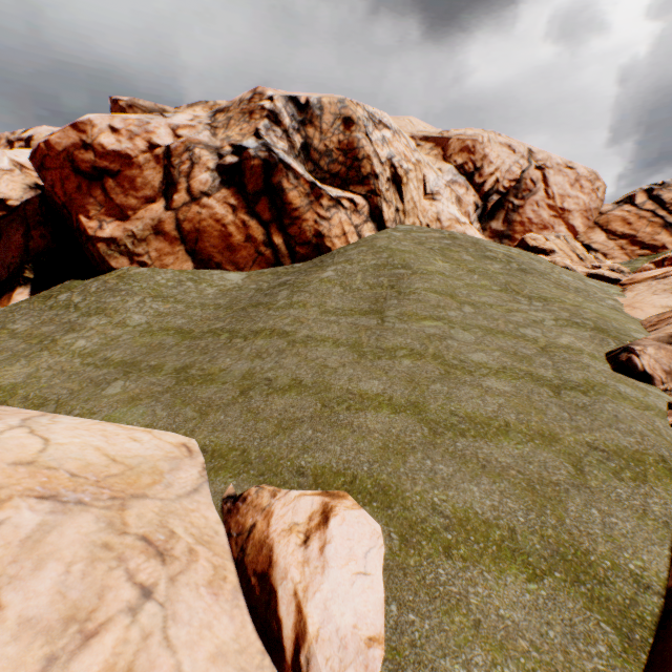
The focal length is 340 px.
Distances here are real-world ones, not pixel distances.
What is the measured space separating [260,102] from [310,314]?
2105 centimetres

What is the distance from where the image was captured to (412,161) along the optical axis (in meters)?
33.1

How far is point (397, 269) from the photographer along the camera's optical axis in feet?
67.6

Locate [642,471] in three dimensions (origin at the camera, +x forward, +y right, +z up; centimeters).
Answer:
(702, 640, -284)

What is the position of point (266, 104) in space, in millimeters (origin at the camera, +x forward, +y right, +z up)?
(26516, -5510, 18271)

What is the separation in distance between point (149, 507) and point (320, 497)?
323 centimetres

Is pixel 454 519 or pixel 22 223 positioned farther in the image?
pixel 22 223

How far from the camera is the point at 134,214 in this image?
24688mm

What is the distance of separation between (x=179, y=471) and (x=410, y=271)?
16471 millimetres

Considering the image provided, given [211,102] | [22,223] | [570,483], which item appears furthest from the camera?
[211,102]

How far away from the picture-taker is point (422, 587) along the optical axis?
5.11 meters

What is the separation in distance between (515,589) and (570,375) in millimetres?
7593

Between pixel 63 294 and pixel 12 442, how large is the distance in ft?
66.9

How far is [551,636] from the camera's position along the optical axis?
183 inches

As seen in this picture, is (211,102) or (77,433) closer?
(77,433)

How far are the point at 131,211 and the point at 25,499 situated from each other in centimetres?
2495

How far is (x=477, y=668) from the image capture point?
4.26m

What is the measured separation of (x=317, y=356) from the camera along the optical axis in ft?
40.7

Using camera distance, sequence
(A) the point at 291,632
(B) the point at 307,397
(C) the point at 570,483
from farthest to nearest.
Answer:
(B) the point at 307,397 → (C) the point at 570,483 → (A) the point at 291,632

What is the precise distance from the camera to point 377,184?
28.3 metres

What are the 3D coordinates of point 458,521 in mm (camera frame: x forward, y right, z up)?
(6168, 2246, -3402)

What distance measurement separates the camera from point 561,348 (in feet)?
40.9

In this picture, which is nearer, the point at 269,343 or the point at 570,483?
the point at 570,483
